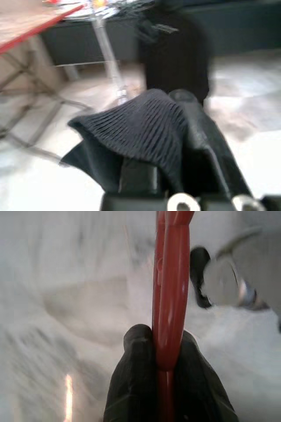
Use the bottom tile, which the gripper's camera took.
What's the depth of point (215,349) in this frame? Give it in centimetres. 61.8 cm
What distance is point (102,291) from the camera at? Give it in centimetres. 61.5 cm
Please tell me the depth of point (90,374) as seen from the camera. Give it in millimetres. 719 mm
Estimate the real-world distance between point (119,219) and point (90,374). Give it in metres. 0.581 m
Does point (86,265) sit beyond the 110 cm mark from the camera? no
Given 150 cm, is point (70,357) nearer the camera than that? yes
